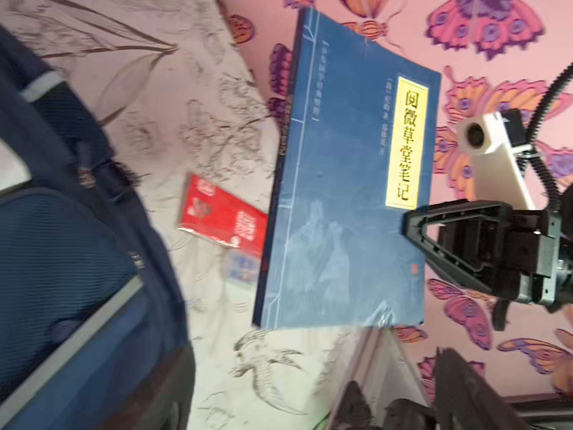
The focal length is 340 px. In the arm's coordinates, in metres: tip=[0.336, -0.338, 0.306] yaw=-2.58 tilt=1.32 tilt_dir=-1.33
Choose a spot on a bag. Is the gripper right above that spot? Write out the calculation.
Bag: pixel (24, 360)
Where the gripper would land: (28, 428)
Gap right in the picture ≈ -0.016 m
Gap up in the picture ≈ 0.031 m
Picture right, in the arm's axes = (cos(yaw), sin(yaw)) = (cos(-2.58), sin(-2.58)) = (-0.846, -0.533)
Picture up, in the arm's axes = (-sin(yaw), cos(yaw)) = (0.533, -0.846)
Move = gap right * picture right + gap up * picture up = -0.016 * (-0.846, -0.533) + 0.031 * (0.533, -0.846) = (0.030, -0.018) m
Target = tip + move = (0.336, -0.338) + (0.030, -0.018) = (0.366, -0.356) m
Distance to move = sqrt(0.030^2 + (-0.018)^2) = 0.035 m
Lined up (within 0.02 m)? 0.035 >= 0.02, so no
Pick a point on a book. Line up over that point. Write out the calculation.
Book: pixel (343, 270)
Where the gripper would land: (28, 428)
Gap right in the picture ≈ 0.095 m
Gap up in the picture ≈ 0.076 m
Picture right, in the arm's axes = (cos(yaw), sin(yaw)) = (cos(-2.58), sin(-2.58)) = (-0.846, -0.533)
Picture up, in the arm's axes = (-sin(yaw), cos(yaw)) = (0.533, -0.846)
Move = gap right * picture right + gap up * picture up = 0.095 * (-0.846, -0.533) + 0.076 * (0.533, -0.846) = (-0.040, -0.115) m
Target = tip + move = (0.336, -0.338) + (-0.040, -0.115) = (0.296, -0.453) m
Distance to move = sqrt((-0.040)^2 + (-0.115)^2) = 0.122 m
Lined up already (within 0.02 m)? 0.122 >= 0.02, so no
